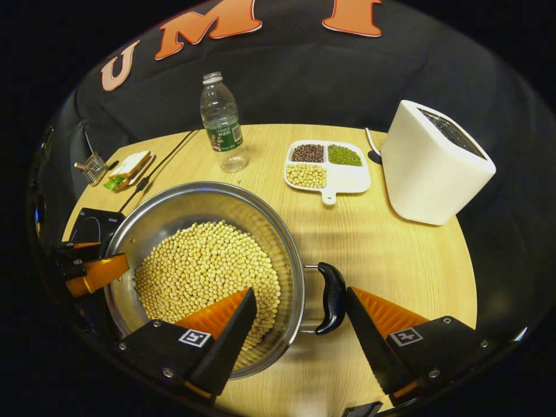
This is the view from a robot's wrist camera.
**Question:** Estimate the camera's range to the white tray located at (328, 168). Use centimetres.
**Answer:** 35

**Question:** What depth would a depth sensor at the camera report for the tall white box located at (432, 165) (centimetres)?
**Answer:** 18

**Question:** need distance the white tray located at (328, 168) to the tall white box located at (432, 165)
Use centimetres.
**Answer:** 20

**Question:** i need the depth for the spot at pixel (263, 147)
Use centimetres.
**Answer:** 43

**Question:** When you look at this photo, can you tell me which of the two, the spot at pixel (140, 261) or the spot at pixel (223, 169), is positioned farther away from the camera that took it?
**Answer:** spot at pixel (223, 169)

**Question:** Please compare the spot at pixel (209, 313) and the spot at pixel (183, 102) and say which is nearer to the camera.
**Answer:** spot at pixel (209, 313)

